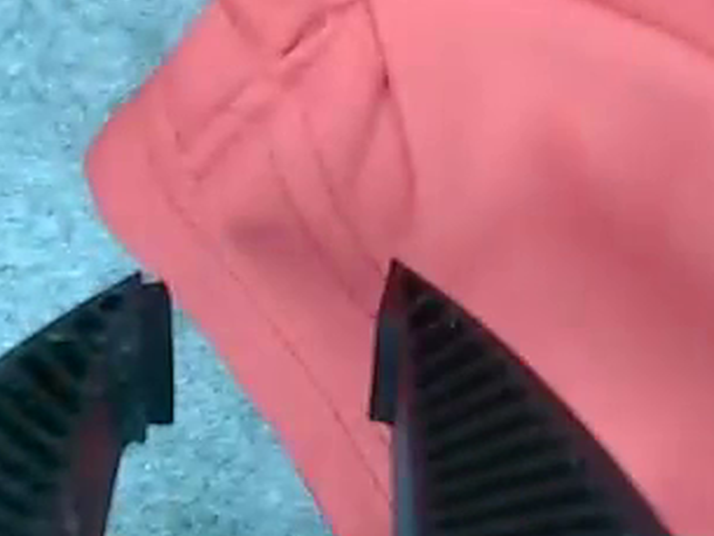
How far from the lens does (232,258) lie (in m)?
0.161

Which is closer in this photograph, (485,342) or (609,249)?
(485,342)

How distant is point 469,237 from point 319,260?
2.2 cm

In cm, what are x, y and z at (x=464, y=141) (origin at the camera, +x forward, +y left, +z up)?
(14.8, -1.5, 1.8)

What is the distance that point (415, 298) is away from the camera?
129mm

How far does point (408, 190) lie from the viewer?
0.502 ft

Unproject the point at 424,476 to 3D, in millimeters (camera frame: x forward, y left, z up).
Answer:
(100, -6, -19)

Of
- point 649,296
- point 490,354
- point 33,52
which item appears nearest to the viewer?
point 490,354

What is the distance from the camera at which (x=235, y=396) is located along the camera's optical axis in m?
0.178

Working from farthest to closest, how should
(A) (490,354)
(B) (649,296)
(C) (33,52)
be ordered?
1. (B) (649,296)
2. (C) (33,52)
3. (A) (490,354)

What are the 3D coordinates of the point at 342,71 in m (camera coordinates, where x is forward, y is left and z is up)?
(0.142, 0.002, 0.026)

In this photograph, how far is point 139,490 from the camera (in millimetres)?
191

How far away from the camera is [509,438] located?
0.346 feet

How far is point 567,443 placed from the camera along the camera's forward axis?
0.105m

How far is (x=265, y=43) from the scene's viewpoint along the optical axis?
0.139 m

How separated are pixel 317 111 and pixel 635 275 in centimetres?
5.4

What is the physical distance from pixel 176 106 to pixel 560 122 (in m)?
0.052

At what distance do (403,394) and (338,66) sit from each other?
0.050m

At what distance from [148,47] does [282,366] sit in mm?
59

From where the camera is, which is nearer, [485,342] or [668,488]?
[485,342]

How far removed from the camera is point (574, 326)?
16.8cm

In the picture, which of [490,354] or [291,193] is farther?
[291,193]
